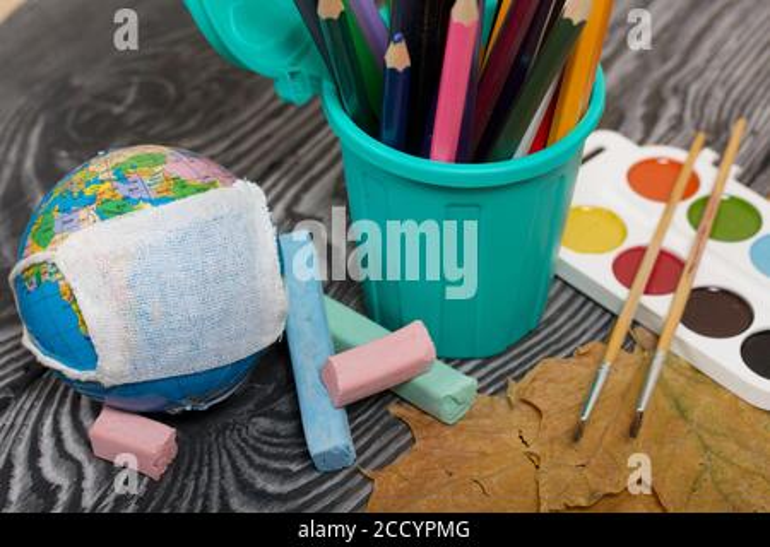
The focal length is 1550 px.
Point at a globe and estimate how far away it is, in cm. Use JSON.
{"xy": [59, 299], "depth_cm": 37.1}
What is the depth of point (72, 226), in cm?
37.3
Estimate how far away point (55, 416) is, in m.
0.409
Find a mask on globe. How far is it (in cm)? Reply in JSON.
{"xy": [171, 288], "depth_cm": 37.0}
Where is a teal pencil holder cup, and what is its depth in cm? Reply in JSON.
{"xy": [466, 199], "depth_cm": 38.5}
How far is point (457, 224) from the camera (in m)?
0.392
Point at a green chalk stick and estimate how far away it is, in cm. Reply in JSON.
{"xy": [418, 390], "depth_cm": 40.4}
